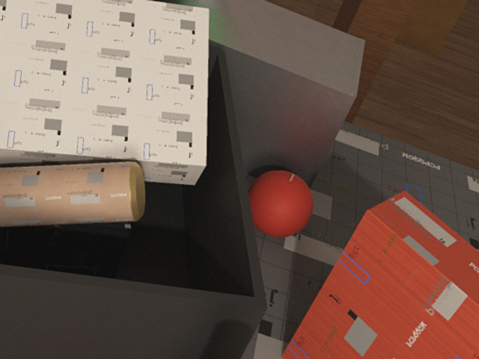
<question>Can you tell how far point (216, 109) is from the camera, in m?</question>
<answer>0.788</answer>
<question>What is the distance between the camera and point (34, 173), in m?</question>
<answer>0.628</answer>
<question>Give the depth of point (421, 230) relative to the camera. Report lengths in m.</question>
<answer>0.616</answer>
